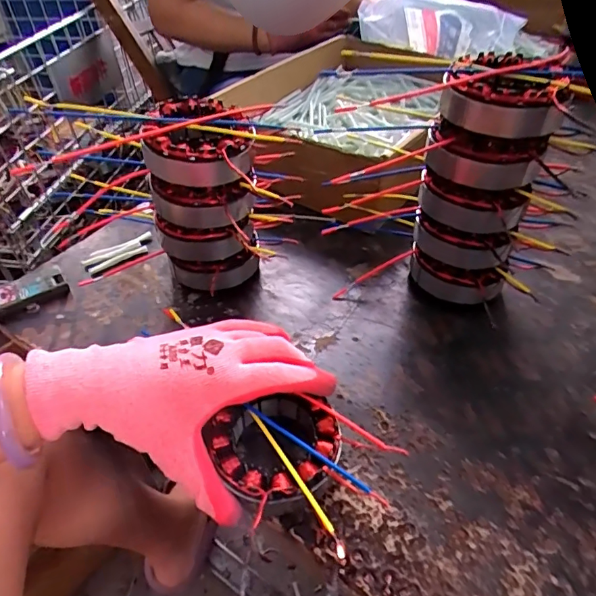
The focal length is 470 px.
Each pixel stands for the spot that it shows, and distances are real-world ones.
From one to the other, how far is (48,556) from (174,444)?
572mm

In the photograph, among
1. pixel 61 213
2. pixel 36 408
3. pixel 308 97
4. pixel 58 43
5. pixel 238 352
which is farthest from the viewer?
pixel 58 43

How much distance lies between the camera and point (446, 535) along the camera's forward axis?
29.9cm

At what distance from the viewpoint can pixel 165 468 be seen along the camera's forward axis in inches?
11.07

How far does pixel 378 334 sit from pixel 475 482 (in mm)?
141

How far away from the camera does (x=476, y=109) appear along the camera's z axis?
1.117 feet

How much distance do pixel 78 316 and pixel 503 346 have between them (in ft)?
1.24

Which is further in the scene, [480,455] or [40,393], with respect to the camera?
[480,455]

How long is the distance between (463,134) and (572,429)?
0.23 metres

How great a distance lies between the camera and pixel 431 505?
1.024 feet

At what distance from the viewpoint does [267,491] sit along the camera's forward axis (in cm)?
28.1

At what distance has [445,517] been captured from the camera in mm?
307

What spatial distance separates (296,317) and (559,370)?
22.2 centimetres

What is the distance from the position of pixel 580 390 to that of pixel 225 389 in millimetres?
283

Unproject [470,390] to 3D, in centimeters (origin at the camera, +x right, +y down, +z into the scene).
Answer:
(13.7, 7.4, 37.6)

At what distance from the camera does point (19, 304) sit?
429 mm

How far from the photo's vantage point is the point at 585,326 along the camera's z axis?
421 mm

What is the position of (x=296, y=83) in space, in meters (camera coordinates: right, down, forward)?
(-0.002, -0.302, 0.662)

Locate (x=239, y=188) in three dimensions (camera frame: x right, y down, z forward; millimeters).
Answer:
(-47, -88, 379)

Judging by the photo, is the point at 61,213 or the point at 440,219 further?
the point at 61,213

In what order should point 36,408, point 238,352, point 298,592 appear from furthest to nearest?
point 298,592 → point 238,352 → point 36,408

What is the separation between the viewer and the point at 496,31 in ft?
1.97

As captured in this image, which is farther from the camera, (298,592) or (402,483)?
(298,592)
